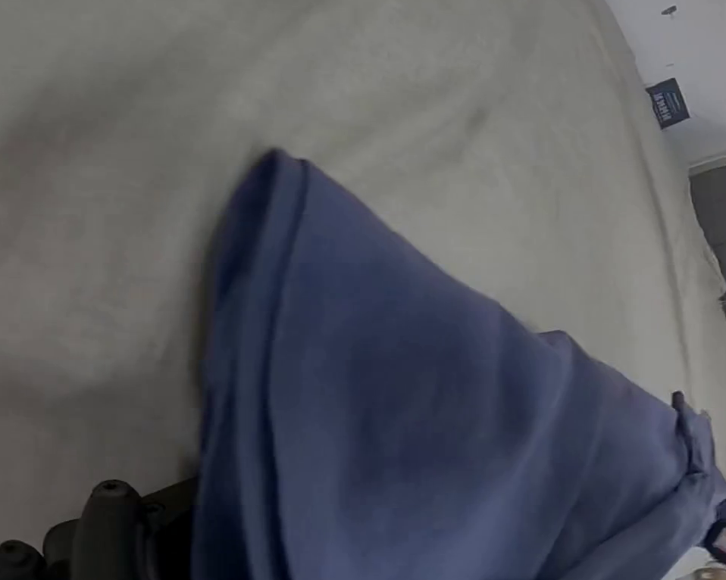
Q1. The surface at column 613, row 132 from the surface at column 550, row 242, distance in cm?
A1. 30.7

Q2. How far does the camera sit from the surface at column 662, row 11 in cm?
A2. 76.7

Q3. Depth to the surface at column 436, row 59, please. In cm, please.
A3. 16.9

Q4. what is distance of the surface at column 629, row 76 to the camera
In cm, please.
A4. 67.1

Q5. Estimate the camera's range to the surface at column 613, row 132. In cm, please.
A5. 41.2

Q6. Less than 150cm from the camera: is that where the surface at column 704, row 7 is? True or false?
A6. True

